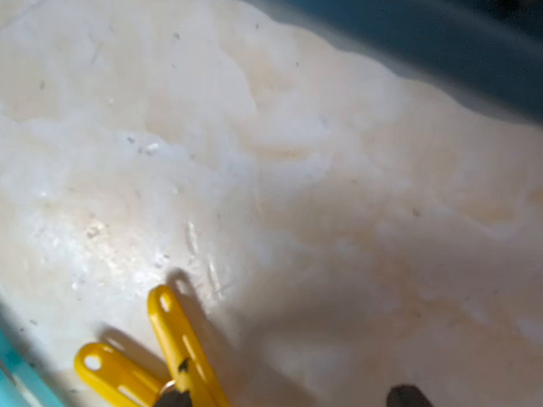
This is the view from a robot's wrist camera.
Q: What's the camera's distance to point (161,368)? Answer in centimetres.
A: 11.9 centimetres or so.
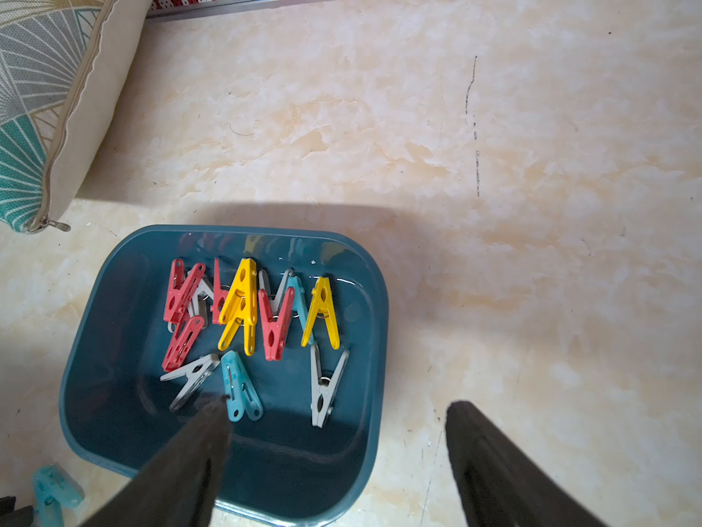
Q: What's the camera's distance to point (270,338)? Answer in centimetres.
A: 23.4 centimetres or so.
